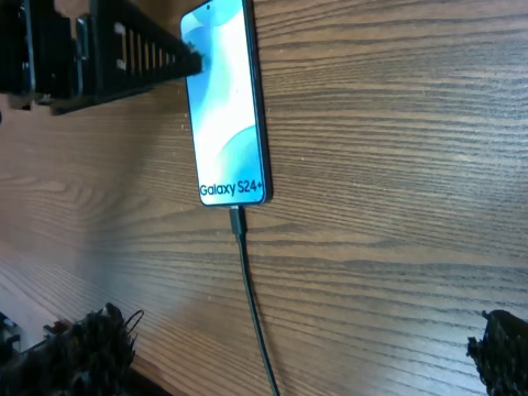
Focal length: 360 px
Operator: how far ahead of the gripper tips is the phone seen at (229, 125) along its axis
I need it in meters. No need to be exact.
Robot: 0.19 m.
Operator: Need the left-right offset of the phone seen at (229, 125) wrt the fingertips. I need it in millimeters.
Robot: Left: 64 mm.
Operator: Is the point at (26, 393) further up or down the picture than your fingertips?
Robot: Down.
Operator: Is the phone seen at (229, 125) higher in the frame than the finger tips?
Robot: Yes.
